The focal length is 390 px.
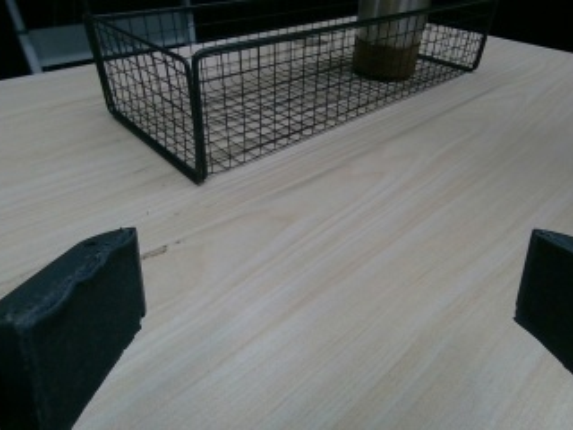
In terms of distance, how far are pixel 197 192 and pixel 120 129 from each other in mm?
116

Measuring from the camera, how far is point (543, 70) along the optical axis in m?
0.447

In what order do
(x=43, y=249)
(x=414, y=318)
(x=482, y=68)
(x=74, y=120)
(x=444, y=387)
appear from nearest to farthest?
(x=444, y=387) < (x=414, y=318) < (x=43, y=249) < (x=74, y=120) < (x=482, y=68)

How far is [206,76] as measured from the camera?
0.409m

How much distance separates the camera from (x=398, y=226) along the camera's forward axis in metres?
0.219

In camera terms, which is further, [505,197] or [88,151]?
[88,151]

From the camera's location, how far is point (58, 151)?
285 mm

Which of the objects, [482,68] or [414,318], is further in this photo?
[482,68]

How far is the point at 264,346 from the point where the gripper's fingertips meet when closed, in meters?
0.067

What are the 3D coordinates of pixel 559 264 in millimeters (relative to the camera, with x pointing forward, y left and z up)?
(68, -49, -9)

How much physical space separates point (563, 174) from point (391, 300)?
0.600 ft

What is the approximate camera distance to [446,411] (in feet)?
0.447

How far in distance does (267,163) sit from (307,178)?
1.26 inches

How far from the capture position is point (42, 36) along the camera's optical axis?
1.459 m

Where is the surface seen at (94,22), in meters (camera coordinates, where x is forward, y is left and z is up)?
(0.288, 0.142, 0.142)

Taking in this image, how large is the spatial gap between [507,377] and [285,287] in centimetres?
9.7

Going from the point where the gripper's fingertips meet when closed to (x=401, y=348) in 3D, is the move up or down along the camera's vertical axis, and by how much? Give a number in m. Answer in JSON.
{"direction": "down", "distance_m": 0.047}

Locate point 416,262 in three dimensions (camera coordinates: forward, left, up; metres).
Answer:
(0.196, -0.066, -0.024)

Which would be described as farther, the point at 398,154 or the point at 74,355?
the point at 398,154

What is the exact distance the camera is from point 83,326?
6.9cm

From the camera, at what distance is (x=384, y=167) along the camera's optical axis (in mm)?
271

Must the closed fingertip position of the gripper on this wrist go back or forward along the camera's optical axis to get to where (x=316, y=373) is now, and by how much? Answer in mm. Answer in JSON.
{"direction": "forward", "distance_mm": 35}

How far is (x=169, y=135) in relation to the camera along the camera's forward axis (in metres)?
0.305

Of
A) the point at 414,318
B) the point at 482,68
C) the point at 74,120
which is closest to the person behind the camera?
the point at 414,318

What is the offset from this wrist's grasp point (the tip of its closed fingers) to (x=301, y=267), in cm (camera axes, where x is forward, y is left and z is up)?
(8.0, 0.5, -1.9)

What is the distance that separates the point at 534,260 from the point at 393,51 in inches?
14.41

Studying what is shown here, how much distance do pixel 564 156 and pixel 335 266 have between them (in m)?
0.217
